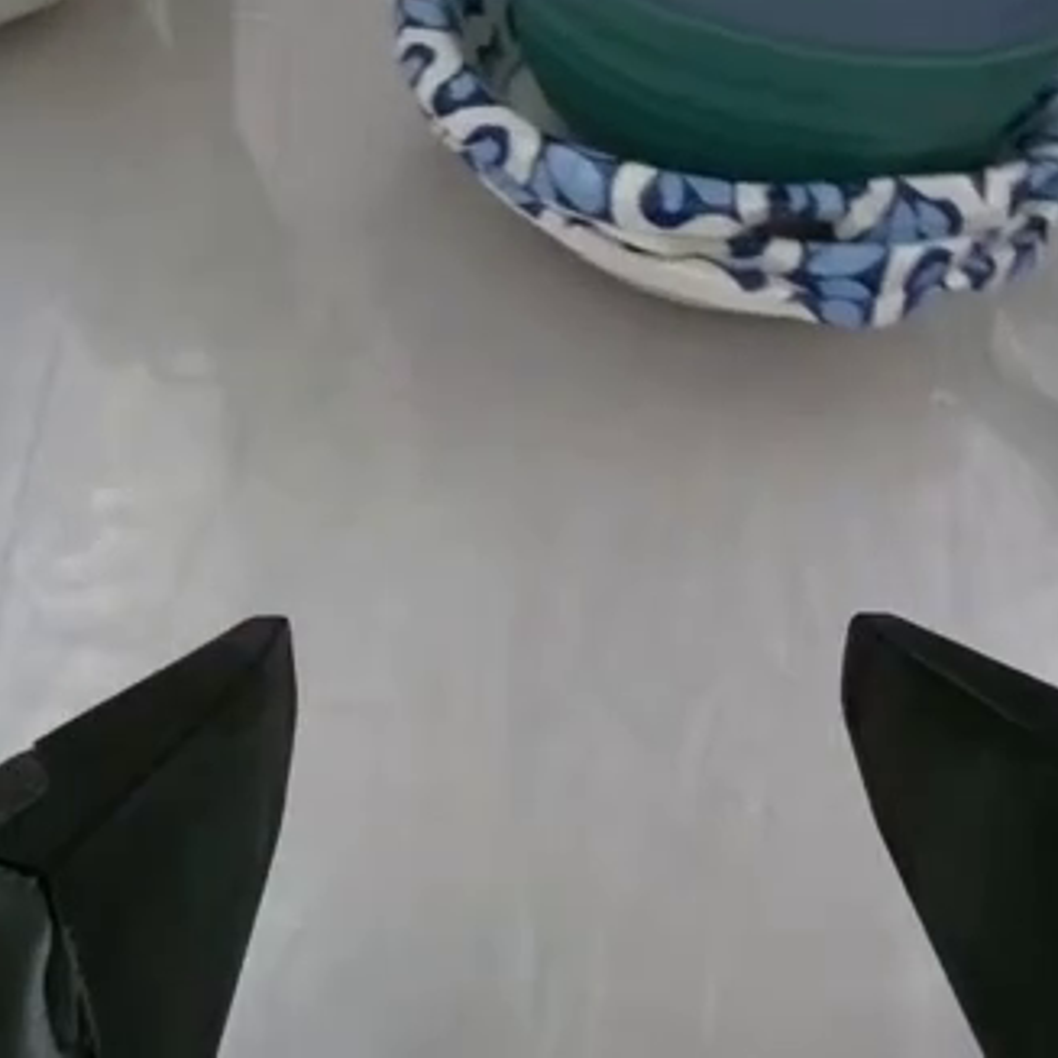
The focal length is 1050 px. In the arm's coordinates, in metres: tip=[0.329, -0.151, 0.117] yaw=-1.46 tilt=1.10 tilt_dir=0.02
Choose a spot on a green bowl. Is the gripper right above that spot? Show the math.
Green bowl: at (697, 98)
Spot straight below the gripper: (423, 990)
Gap right in the picture ≈ 0.043 m
Gap up in the picture ≈ 0.163 m
Picture right, in the arm's axes = (cos(yaw), sin(yaw)) = (cos(-1.46), sin(-1.46)) = (0.111, -0.994)
Picture up, in the arm's axes = (-sin(yaw), cos(yaw)) = (0.994, 0.111)
Move = gap right × picture right + gap up × picture up = 0.043 × (0.111, -0.994) + 0.163 × (0.994, 0.111) = (0.167, -0.025) m
New position = tip + move = (0.329, -0.151) + (0.167, -0.025) = (0.496, -0.176) m
Distance to move = √(0.167² + (-0.025)²) = 0.169 m
Lined up (within 0.02 m)? 0.169 ≥ 0.02, so no
